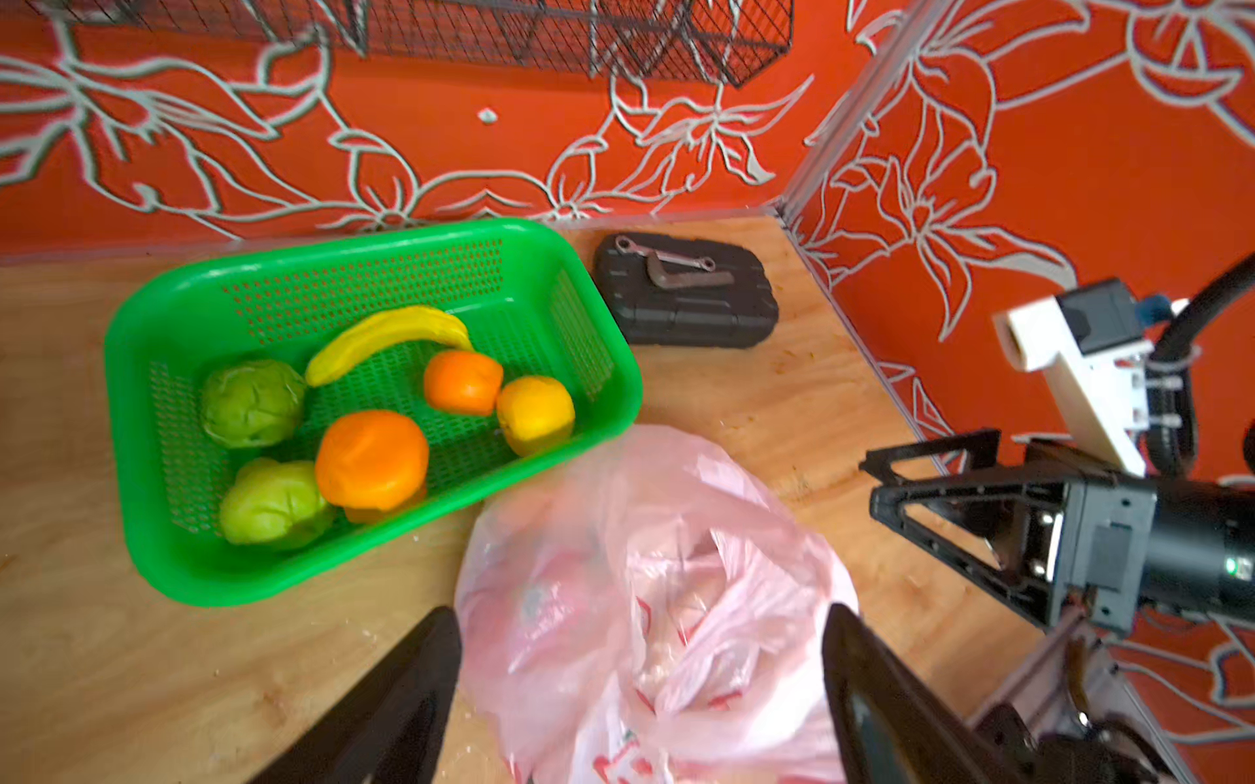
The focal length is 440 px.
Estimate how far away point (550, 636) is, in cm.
30.0
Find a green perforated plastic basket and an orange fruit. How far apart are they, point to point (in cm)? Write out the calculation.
Green perforated plastic basket: at (216, 314), depth ~ 37.7 cm
Orange fruit: at (533, 401), depth ~ 41.4 cm
Gap across the image ~ 27.4 cm
Depth gap = 41.4 - 37.7 = 3.7 cm
Straight-line distance = sqrt(gap across the image**2 + depth gap**2) = sqrt(27.4**2 + 3.7**2) = 27.6 cm
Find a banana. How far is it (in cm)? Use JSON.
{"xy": [416, 322], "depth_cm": 46.3}
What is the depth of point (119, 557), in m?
0.335
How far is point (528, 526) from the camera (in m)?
0.353
